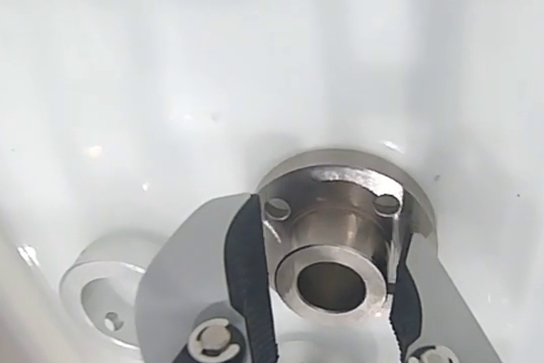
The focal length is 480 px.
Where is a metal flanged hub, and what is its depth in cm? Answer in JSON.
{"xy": [342, 216], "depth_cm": 12.6}
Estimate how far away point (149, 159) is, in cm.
13.9
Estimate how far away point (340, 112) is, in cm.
12.3
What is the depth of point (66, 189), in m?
0.150
